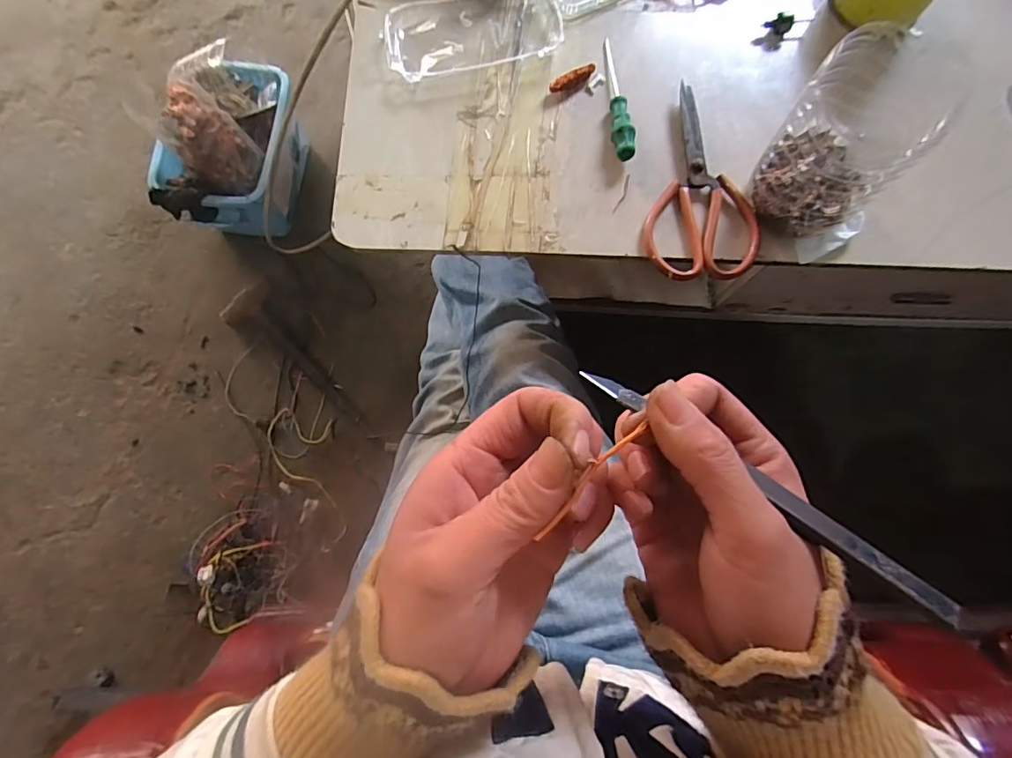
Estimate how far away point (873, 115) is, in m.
0.364
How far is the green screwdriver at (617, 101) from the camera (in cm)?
49.4
